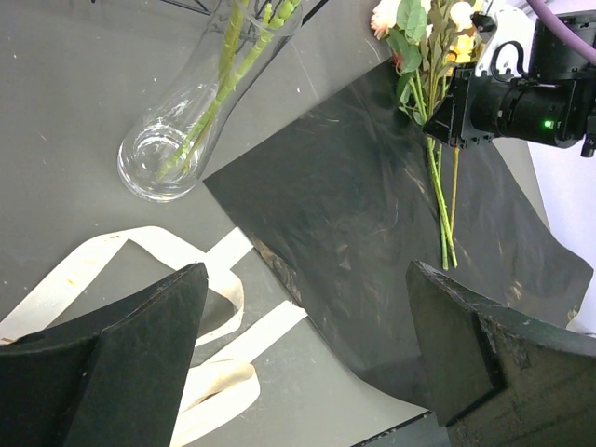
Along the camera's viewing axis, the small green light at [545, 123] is 35.2 cm out.
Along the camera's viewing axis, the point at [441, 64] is 56.9 cm out.
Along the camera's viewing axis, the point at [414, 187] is 51.8 cm out.
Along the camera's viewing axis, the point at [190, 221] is 33.1 cm out.
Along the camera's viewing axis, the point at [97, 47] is 32.0 cm out.
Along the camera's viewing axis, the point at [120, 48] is 33.2 cm out.
